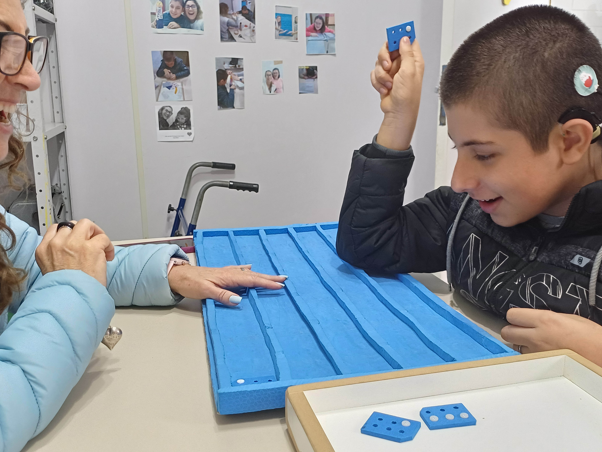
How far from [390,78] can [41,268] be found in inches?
31.2

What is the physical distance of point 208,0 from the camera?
254 cm

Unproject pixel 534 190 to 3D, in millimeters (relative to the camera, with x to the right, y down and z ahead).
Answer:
(398, -60, 902)

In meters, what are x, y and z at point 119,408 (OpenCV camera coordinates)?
(-0.23, 0.23, 0.68)

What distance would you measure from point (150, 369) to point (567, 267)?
2.26 feet

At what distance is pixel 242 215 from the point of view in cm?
281

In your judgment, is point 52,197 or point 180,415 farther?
point 52,197

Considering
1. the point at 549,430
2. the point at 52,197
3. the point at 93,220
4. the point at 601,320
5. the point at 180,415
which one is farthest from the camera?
the point at 93,220

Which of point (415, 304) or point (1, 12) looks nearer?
point (1, 12)

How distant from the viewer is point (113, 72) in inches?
98.8

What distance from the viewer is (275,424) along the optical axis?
0.64 m

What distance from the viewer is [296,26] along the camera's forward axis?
2.68m

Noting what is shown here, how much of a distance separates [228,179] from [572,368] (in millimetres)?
2246

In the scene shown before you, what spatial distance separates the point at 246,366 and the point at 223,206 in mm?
2092

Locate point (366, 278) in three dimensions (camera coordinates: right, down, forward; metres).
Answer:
(0.13, 0.10, 1.07)

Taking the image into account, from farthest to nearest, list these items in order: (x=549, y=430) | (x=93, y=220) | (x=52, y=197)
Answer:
(x=93, y=220)
(x=52, y=197)
(x=549, y=430)

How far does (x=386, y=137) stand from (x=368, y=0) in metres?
1.85

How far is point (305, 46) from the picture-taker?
8.88 ft

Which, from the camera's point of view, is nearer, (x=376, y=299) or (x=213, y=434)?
(x=213, y=434)

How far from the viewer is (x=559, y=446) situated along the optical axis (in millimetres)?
505

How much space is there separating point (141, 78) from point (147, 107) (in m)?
0.13

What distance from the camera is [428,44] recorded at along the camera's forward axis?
2.96 meters

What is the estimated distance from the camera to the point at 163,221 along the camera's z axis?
272cm
